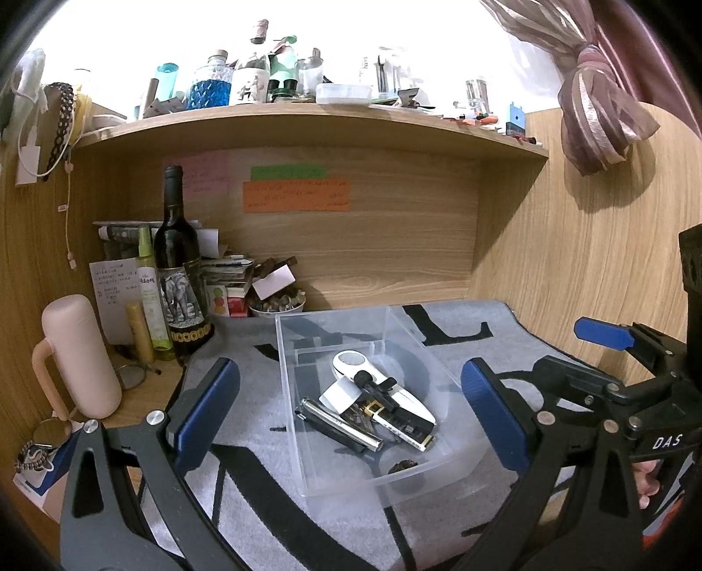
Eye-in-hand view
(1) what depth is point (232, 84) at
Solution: Looks like 25.4 centimetres.
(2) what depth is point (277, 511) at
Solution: Looks like 15.7 centimetres.
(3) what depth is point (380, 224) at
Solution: Looks like 54.8 centimetres.
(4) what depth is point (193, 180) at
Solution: Looks like 43.0 centimetres.
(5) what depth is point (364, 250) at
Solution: Looks like 55.8 centimetres.
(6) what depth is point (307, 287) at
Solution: Looks like 55.3 centimetres.
